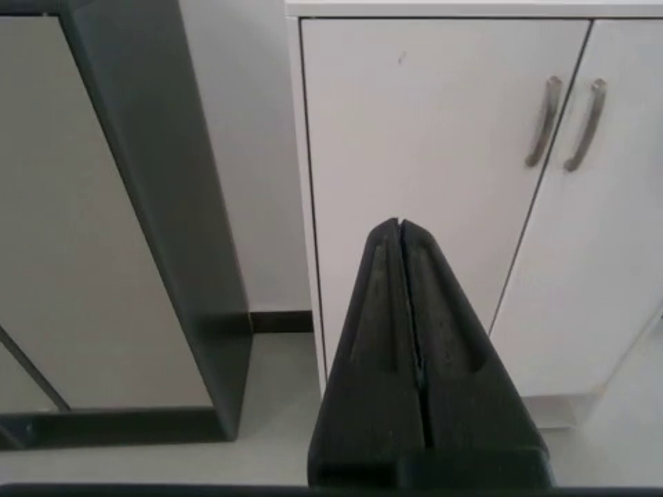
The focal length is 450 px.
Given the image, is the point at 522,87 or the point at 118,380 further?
the point at 118,380

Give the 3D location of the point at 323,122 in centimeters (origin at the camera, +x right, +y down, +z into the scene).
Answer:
(-0.6, -11.8, 42.3)

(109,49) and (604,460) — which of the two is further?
(604,460)

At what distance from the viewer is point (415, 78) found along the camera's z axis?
395 mm

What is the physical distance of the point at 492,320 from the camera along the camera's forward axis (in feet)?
2.02

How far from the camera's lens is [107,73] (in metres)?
0.42

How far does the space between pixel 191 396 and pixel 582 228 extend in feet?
2.08

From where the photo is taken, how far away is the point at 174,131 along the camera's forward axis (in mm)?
583

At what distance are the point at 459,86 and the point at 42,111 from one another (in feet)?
1.23

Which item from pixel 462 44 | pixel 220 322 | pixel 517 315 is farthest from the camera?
pixel 220 322

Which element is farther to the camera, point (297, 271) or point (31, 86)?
point (297, 271)

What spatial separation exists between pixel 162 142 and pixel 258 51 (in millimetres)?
204

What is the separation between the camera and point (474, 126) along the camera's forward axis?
425mm

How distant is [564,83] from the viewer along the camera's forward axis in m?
0.40

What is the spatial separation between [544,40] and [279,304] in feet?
2.43

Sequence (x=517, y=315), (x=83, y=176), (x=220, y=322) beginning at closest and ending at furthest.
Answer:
(x=83, y=176) → (x=517, y=315) → (x=220, y=322)

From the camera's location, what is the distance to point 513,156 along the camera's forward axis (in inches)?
17.60

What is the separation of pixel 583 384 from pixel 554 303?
0.26 m

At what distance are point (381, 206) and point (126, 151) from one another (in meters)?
0.26

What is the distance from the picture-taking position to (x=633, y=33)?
0.37m

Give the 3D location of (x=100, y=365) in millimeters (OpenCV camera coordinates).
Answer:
(-340, 173, 683)

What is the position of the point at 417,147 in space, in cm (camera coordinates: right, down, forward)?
(8.6, -10.0, 44.0)

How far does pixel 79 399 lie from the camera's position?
746mm
